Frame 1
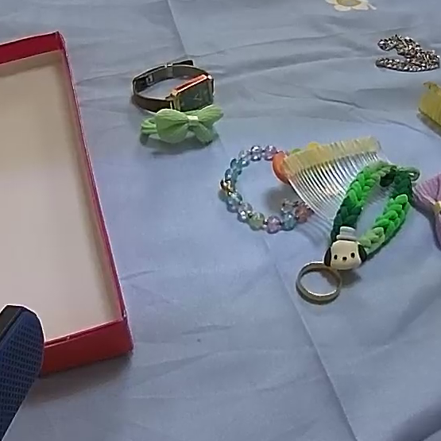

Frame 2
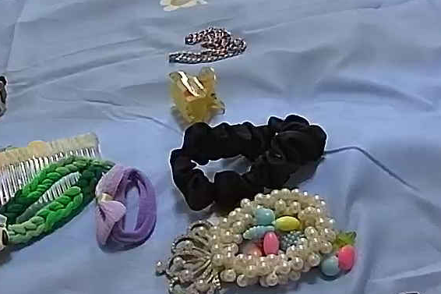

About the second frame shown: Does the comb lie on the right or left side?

left

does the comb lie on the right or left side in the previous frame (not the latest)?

right

